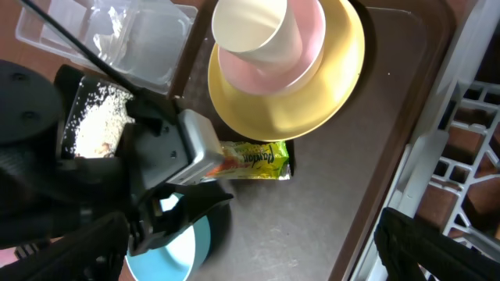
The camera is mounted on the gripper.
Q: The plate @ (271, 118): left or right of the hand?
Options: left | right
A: right
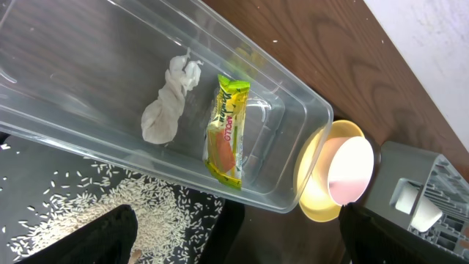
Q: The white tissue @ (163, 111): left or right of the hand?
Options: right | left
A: left
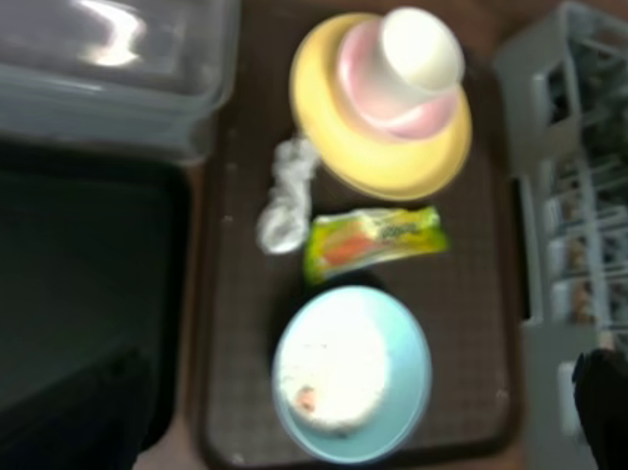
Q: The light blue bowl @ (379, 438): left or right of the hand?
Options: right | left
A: right
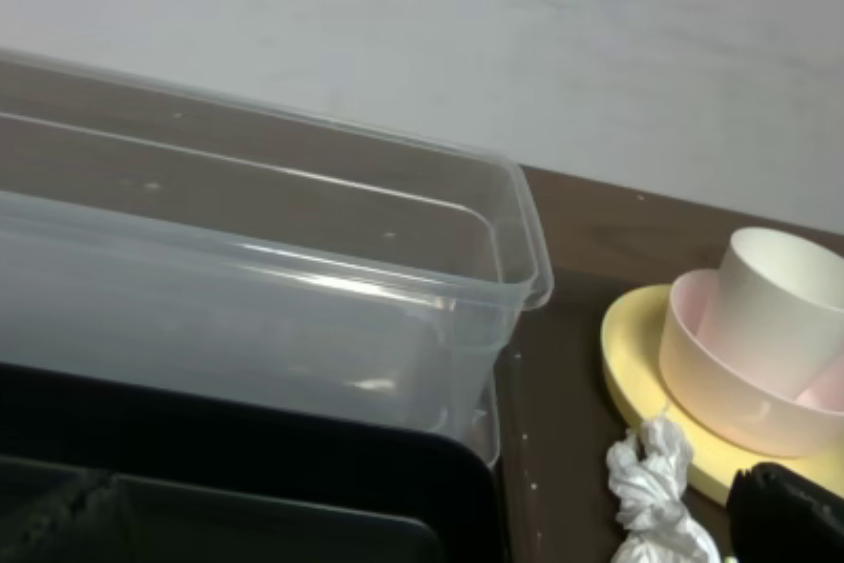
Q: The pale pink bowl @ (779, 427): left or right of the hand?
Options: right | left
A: right
